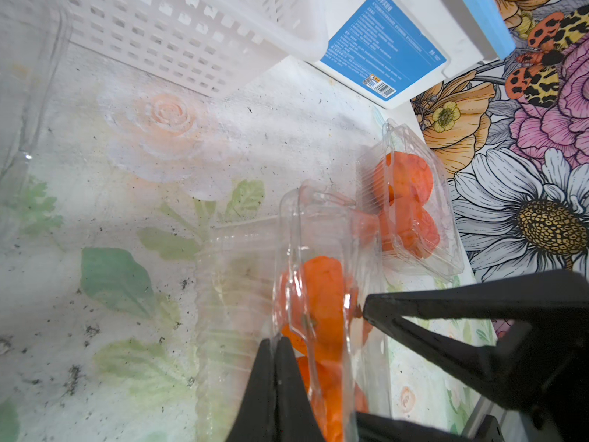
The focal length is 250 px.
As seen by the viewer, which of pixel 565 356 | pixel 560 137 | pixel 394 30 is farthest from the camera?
pixel 560 137

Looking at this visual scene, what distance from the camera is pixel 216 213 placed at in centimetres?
19.6

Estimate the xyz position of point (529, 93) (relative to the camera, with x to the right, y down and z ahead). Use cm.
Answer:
(45.1, -23.2, 50.5)

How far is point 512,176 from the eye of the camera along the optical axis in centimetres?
53.1

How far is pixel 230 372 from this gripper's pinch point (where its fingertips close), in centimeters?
9.7

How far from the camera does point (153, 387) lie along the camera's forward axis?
0.469 ft

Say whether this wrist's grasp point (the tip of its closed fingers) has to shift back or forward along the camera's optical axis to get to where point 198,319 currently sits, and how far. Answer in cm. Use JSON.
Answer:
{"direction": "forward", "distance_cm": 7.2}

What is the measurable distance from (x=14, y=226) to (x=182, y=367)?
0.12 metres

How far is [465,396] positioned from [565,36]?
597mm

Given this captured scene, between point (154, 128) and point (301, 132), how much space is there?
163 millimetres

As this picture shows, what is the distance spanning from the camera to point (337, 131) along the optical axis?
34.3 centimetres

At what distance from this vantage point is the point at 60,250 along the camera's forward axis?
0.13 m

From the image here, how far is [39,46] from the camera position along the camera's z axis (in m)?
0.14

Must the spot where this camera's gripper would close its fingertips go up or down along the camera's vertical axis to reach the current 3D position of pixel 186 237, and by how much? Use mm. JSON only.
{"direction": "up", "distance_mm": 37}

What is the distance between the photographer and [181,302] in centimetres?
16.3

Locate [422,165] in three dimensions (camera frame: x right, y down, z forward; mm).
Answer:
(161, -67, 327)

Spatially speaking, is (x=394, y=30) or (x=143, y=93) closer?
(x=143, y=93)

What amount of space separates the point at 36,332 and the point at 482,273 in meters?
0.71

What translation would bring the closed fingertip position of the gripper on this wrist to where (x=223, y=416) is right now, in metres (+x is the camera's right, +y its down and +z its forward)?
(-0.040, 0.071, 0.066)

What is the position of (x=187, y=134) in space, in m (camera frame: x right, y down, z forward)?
(-0.089, -0.067, 0.197)

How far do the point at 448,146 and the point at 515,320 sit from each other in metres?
0.60

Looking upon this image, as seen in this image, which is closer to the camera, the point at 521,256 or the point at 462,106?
the point at 521,256

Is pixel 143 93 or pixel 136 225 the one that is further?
pixel 143 93

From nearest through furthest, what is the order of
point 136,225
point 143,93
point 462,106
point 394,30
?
point 136,225, point 143,93, point 394,30, point 462,106

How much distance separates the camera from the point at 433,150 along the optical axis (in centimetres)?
62.9

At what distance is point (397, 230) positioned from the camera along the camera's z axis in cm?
26.0

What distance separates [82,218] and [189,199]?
0.07m
